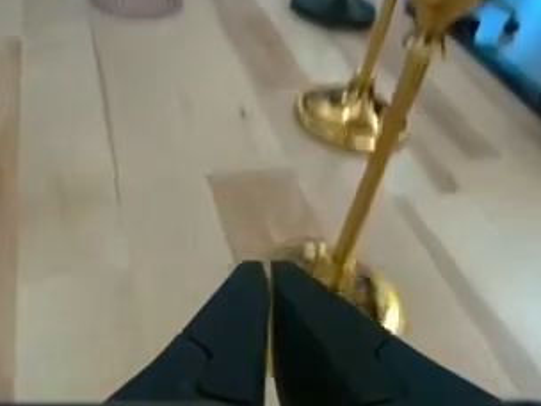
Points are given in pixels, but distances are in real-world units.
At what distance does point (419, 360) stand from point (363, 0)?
441 mm

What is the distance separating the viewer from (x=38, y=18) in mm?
382

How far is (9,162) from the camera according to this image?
27.1 centimetres

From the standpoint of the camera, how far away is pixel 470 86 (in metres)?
0.417

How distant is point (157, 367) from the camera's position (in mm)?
65

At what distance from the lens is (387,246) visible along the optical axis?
0.282 m

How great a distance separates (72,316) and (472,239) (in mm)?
195

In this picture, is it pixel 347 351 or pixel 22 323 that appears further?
pixel 22 323

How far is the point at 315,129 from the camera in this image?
335mm

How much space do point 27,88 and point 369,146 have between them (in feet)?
0.650

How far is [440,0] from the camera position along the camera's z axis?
0.142 meters

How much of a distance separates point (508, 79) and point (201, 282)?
30.6 centimetres

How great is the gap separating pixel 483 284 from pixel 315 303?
0.210 m

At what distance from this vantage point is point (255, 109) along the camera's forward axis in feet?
1.136

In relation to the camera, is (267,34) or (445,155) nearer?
(445,155)

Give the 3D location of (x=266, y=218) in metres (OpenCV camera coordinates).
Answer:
(-0.003, 0.007, 0.278)

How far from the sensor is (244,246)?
263mm

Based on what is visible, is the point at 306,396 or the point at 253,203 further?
the point at 253,203

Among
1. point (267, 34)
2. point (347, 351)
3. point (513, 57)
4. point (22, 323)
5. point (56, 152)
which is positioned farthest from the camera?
point (513, 57)

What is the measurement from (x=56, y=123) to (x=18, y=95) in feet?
0.114

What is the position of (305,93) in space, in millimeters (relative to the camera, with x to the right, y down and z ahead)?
(20, -67, 356)

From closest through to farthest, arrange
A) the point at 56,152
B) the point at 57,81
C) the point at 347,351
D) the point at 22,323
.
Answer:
the point at 347,351
the point at 22,323
the point at 56,152
the point at 57,81

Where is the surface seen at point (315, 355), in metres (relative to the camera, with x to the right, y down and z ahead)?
(0.006, 0.019, 0.075)
